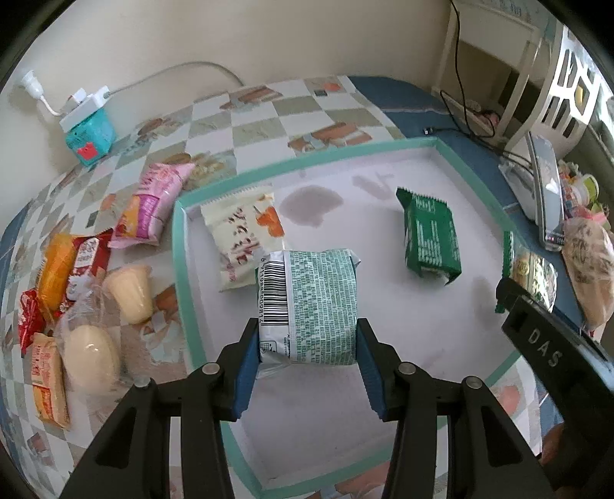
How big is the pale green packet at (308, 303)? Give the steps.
Actual size ≈ 5.7 cm
Endpoints: (308, 251), (308, 363)
Apparent size = 363 - 251 = 112 px
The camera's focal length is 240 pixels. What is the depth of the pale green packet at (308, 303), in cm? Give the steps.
Depth = focal length × actual size / apparent size = 240 × 5.7 / 112 = 12.2 cm
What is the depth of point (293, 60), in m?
0.329
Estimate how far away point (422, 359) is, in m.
0.147
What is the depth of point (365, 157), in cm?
22.4
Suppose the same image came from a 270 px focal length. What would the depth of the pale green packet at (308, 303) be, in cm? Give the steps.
Depth = focal length × actual size / apparent size = 270 × 5.7 / 112 = 13.7 cm
